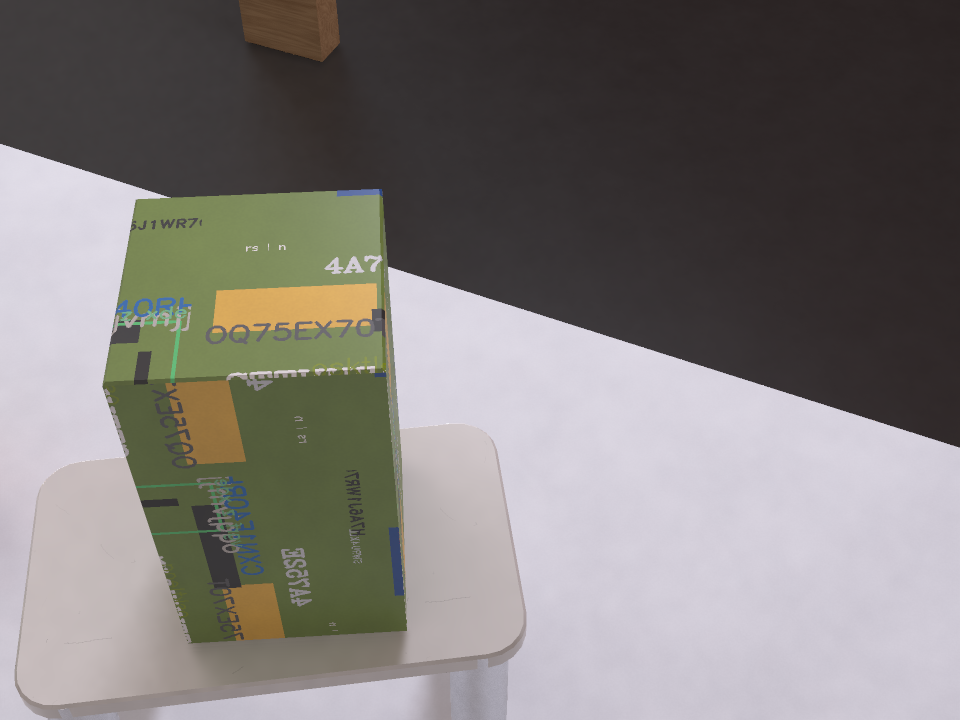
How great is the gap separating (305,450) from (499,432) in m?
0.299

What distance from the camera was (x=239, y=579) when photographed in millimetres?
379

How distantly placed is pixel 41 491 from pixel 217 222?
0.493 feet

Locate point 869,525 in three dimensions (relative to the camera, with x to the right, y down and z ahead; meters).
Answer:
(0.182, 0.077, 0.592)

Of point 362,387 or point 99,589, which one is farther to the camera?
point 99,589

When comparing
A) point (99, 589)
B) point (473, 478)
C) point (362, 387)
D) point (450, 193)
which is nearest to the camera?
point (362, 387)

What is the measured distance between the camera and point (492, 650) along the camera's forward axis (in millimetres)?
404

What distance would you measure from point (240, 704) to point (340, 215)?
0.263 m

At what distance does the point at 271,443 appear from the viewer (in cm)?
33.3

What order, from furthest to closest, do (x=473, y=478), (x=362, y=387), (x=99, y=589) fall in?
(x=473, y=478), (x=99, y=589), (x=362, y=387)

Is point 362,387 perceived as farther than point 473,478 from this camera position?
No

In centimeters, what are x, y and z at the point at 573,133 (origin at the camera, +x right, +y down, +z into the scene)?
(15.4, -37.4, 208.9)

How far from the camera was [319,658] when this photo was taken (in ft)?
1.318

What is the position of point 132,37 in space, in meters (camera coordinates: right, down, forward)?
(-0.625, -0.580, 2.277)

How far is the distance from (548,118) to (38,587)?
1.783 m

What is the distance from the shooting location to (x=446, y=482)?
44.9 centimetres

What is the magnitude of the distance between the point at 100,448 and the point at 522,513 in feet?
0.690

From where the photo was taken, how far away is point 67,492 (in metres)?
0.446

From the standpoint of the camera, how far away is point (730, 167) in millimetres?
2030

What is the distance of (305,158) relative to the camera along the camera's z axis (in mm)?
2045

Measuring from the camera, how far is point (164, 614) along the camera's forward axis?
0.413 metres

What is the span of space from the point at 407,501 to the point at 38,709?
0.136 metres

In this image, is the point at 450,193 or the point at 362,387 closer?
the point at 362,387
